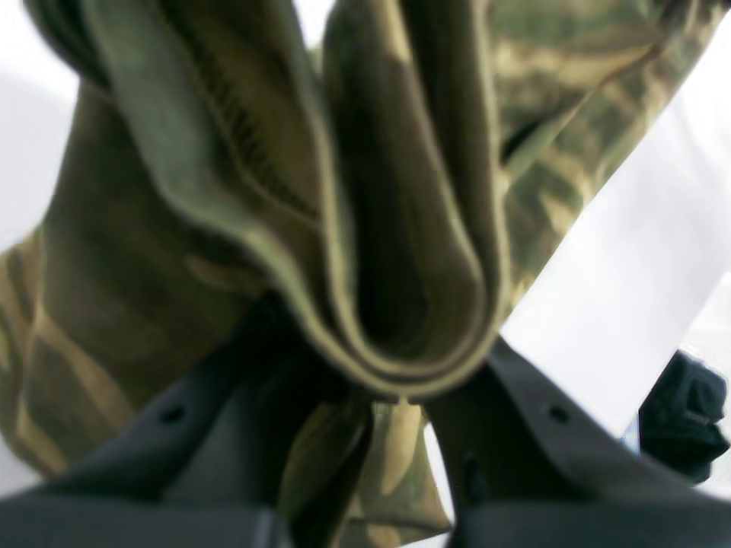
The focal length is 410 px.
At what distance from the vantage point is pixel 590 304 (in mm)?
266

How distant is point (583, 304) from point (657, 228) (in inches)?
3.63

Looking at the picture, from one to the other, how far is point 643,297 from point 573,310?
63 millimetres

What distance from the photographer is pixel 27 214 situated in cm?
16.0

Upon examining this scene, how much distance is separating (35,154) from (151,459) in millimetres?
164

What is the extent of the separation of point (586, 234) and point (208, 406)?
273 mm

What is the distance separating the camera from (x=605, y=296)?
0.270 m

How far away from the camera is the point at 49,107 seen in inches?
6.52

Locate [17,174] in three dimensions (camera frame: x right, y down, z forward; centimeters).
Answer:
(-13.4, -3.8, 16.0)

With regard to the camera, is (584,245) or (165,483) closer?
(165,483)

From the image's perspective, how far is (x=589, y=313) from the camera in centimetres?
26.4

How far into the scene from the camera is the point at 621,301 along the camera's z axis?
27.5cm

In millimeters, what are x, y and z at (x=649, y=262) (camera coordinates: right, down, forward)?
(201, -8, 287)

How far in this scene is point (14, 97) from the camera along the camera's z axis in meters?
0.162

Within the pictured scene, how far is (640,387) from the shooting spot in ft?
0.900

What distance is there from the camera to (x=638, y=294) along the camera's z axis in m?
0.280

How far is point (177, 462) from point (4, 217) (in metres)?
0.159

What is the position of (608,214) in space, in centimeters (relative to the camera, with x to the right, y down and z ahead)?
(16.6, -4.1, 28.0)

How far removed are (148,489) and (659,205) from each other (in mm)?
355

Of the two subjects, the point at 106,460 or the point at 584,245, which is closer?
the point at 106,460
